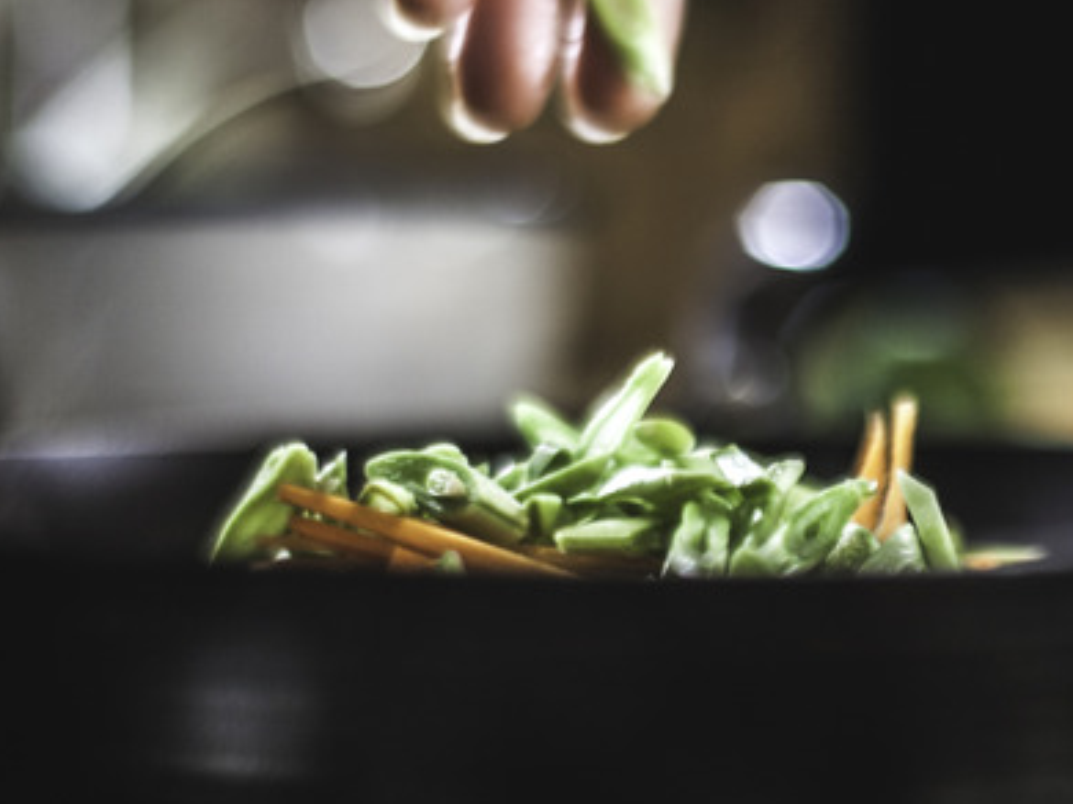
Which has the larger distance to the camera, the sliced carrot near (419, 532) or the black wok near (636, 678)?
The sliced carrot is the more distant one.
camera to pixel (526, 656) distance pls
Measure in mm. No need to be exact.
I'd estimate 335 mm.
How far is pixel (257, 700) from where the picture was taken (mm)? No need to be exact.
344 mm, roughly.
